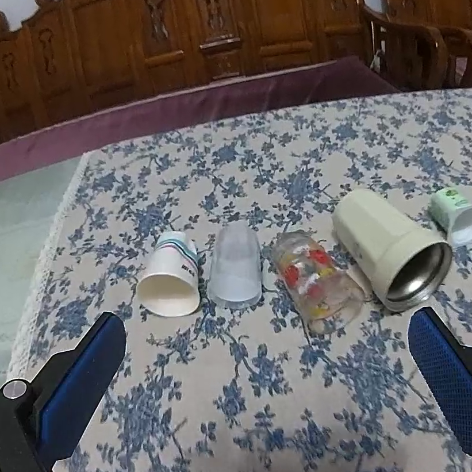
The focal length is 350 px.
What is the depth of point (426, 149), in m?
0.586
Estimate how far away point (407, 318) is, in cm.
34.8
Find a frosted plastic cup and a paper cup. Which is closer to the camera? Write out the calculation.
Frosted plastic cup: at (236, 264), depth ≈ 41.2 cm
Paper cup: at (173, 280), depth ≈ 35.6 cm
Comparison: 35.6 < 41.2
Closer: paper cup
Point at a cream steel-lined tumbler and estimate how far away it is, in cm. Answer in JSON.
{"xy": [393, 256], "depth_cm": 31.7}
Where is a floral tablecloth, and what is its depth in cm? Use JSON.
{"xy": [268, 427], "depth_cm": 28.1}
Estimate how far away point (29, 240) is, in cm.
52.7
